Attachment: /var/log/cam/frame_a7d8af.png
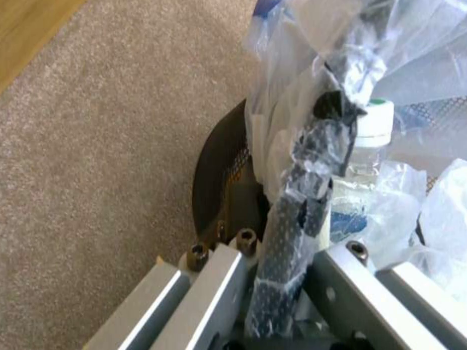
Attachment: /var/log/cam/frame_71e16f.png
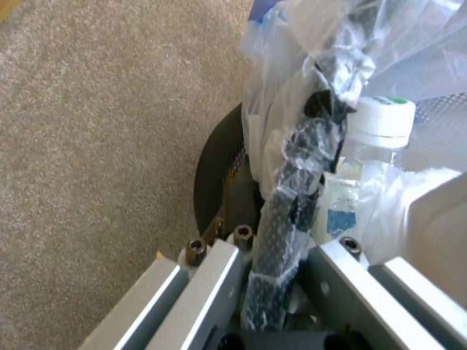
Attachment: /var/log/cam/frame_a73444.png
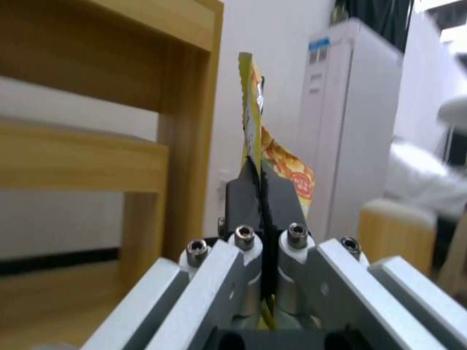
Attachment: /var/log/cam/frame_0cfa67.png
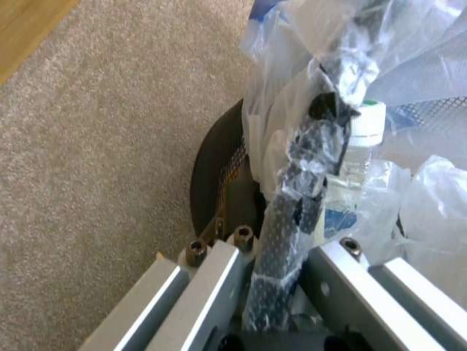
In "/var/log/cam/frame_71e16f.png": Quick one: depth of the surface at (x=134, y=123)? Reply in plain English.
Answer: The camera is 32cm from the surface at (x=134, y=123).
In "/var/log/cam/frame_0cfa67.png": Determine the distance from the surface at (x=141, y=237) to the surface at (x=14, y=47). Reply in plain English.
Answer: Around 22cm.
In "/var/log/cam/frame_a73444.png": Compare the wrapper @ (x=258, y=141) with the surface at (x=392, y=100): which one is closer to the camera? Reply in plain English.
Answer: I'd say the wrapper @ (x=258, y=141).
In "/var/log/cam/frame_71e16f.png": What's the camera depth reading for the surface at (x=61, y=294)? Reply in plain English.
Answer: It's 26cm away.
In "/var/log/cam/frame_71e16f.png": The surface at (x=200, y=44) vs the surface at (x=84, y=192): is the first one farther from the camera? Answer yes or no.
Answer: Yes
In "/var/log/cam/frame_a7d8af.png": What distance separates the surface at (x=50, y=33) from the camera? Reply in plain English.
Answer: 31cm, roughly.
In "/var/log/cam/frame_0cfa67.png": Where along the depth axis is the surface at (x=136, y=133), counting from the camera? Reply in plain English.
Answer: About 32cm.
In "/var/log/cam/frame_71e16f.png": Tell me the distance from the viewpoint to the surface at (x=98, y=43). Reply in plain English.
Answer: 31cm, roughly.
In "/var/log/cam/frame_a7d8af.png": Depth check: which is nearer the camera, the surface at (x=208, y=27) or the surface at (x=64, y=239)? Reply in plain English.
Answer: The surface at (x=64, y=239), it seems.
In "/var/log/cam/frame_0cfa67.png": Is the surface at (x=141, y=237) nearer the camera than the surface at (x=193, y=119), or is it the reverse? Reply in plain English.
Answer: The surface at (x=141, y=237) sits closer.
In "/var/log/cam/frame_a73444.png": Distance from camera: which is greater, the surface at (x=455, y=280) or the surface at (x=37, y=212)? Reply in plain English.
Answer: The surface at (x=455, y=280) is more distant.
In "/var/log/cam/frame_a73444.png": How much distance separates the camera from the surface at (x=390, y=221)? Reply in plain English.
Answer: About 85cm.
